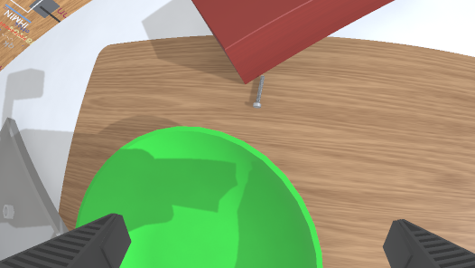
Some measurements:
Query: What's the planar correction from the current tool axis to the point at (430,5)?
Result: 14.6 cm right and 9.7 cm up should do it.
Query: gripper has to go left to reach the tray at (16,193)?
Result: yep
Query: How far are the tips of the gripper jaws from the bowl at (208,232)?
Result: 9.2 cm away.
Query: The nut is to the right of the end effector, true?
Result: nope
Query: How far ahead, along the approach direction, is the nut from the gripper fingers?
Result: 8.9 cm along the approach axis.
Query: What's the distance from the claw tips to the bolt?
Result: It's 12.0 cm.
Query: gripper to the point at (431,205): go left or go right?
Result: Right, judging by the image.
